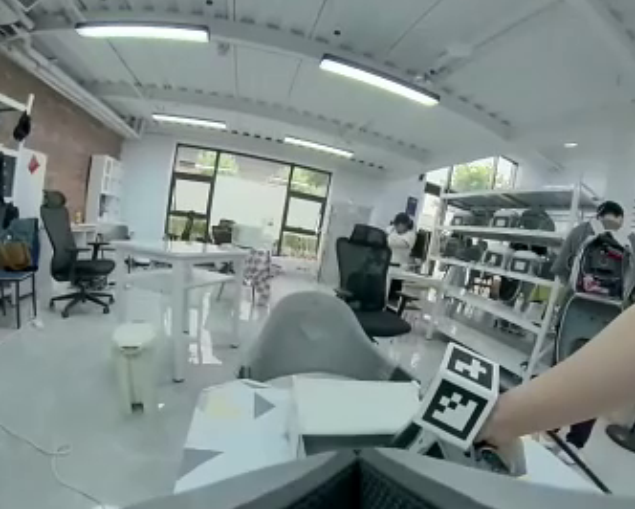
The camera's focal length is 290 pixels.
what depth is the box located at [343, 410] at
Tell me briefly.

0.40 metres.

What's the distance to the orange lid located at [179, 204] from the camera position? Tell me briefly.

I can't answer that: there isn't an orange lid in the photo.

